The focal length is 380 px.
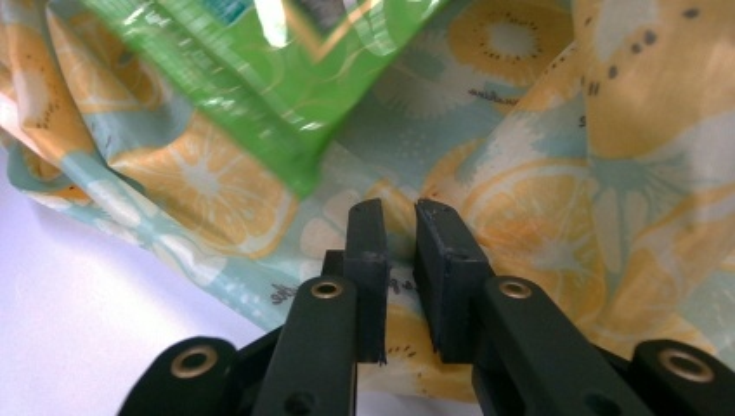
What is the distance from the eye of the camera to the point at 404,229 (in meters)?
0.097

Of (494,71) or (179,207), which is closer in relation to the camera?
(179,207)

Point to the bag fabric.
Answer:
[520,174]

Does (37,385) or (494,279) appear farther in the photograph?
(37,385)

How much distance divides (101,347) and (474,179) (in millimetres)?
120

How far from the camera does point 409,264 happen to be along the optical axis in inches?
3.67

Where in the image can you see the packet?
[260,85]

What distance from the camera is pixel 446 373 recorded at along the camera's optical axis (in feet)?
0.249

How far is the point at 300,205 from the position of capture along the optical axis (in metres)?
0.103

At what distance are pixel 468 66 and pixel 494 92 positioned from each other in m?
0.015

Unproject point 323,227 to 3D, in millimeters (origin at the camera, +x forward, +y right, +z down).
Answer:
(100, -11, 5)

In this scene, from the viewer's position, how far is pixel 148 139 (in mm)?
97

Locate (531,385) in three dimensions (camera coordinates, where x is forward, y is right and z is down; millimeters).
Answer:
(50, 22, 24)

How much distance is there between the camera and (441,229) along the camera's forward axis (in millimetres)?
81

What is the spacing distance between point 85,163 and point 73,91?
22 mm

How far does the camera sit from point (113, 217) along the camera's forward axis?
0.091 meters

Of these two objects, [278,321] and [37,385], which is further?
[37,385]

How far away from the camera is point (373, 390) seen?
0.086 m
